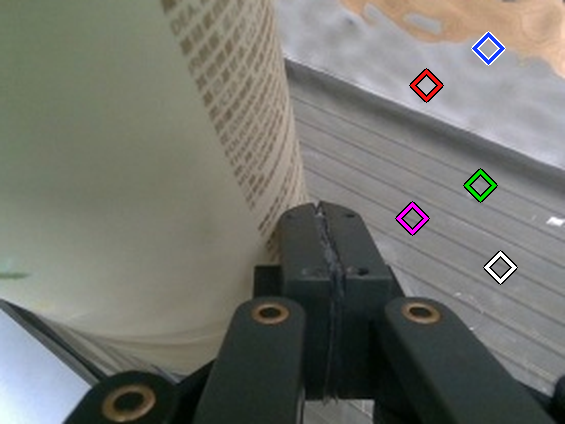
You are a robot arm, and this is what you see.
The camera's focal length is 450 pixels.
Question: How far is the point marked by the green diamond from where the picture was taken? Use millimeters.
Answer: 178

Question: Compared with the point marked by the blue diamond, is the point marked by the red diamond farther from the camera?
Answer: Yes

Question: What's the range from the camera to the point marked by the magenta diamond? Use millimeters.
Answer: 176

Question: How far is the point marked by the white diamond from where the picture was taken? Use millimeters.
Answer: 163

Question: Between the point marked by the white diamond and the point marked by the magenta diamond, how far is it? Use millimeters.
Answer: 36

